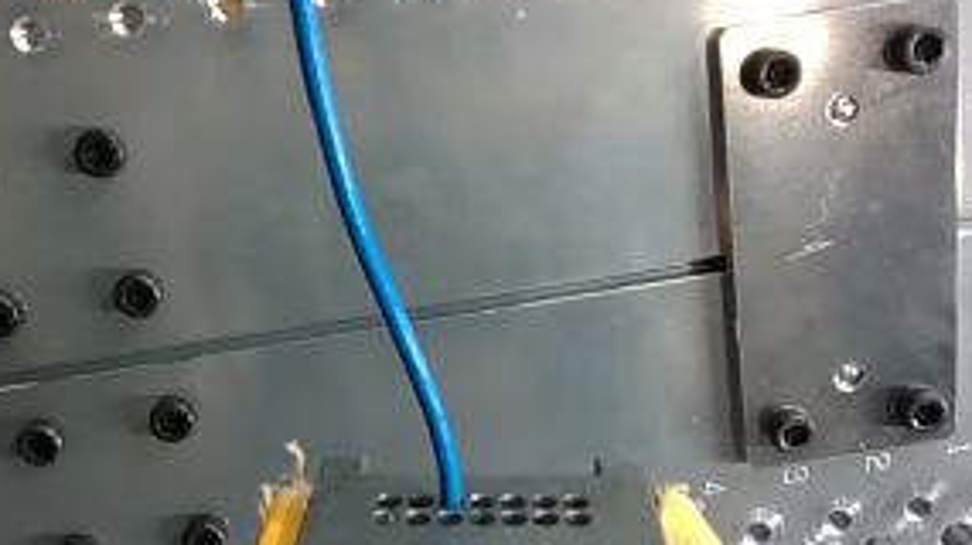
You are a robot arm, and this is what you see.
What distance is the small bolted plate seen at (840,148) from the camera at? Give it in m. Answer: 0.219 metres
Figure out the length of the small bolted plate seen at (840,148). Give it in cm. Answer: 9.7 centimetres
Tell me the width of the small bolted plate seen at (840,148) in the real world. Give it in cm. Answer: 5.0 centimetres
